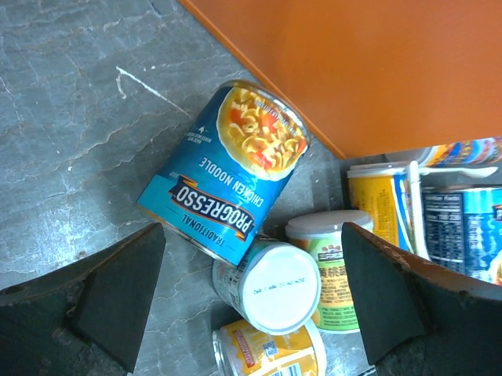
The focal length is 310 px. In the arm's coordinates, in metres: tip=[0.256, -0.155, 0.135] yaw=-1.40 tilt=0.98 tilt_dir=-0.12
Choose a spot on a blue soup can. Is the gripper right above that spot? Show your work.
Blue soup can: at (463, 215)
Going straight down, the gripper lands at: (224, 221)
Error right in the image ≈ 0.255 m
Error up in the image ≈ -0.004 m
Image right, in the arm's axes = (cos(yaw), sin(yaw)) = (cos(-1.40), sin(-1.40)) = (0.170, -0.985)
Image up, in the arm's axes = (-sin(yaw), cos(yaw)) = (0.985, 0.170)
Move = error right × image right + error up × image up = 0.255 × (0.170, -0.985) + (-0.004) × (0.985, 0.170) = (0.039, -0.252) m
New position = tip + move = (0.256, -0.155) + (0.039, -0.252) = (0.295, -0.407) m
Distance to move = √(0.039² + (-0.252)²) = 0.255 m
Lined up (within 0.02 m)? 0.255 ≥ 0.02, so no
